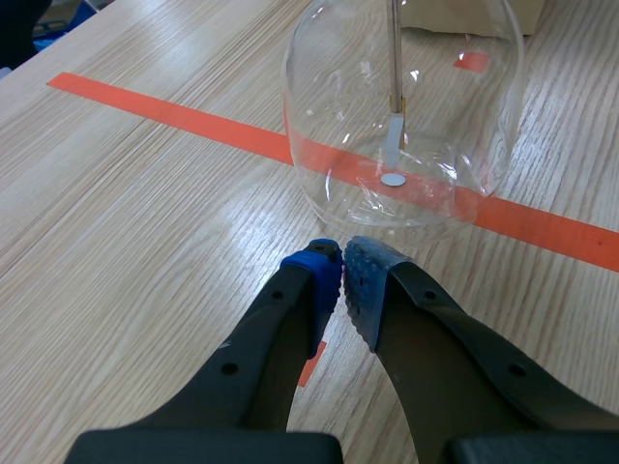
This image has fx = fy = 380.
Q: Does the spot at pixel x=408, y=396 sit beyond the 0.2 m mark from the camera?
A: No
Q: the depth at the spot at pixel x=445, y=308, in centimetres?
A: 8.4
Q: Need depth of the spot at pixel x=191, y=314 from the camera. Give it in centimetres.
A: 17.8
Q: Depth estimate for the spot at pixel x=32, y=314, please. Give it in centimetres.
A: 19.6
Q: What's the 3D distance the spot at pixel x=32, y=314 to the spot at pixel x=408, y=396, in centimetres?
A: 19.7
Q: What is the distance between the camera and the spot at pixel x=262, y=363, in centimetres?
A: 6.9
